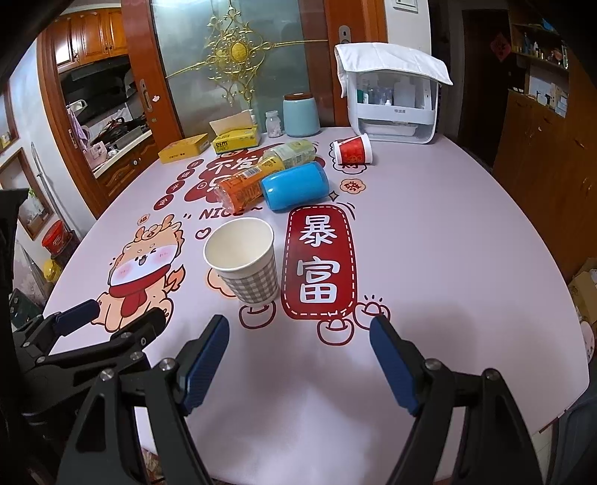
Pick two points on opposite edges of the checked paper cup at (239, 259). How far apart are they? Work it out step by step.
Actual size ≈ 9.3 cm
Edge pixels: (236, 219), (244, 302)
Size in the image = sqrt((244 - 236)^2 + (302 - 219)^2) = 83 px
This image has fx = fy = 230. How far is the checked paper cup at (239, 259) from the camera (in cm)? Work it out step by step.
Distance = focal length * actual size / size in the image = 230 * 9.3 / 83 = 25.8 cm
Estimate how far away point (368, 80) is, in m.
0.44
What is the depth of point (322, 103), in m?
0.66
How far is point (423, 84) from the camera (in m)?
0.41
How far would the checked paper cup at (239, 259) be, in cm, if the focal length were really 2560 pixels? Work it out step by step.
Distance = focal length * actual size / size in the image = 2560 * 9.3 / 83 = 286.8 cm
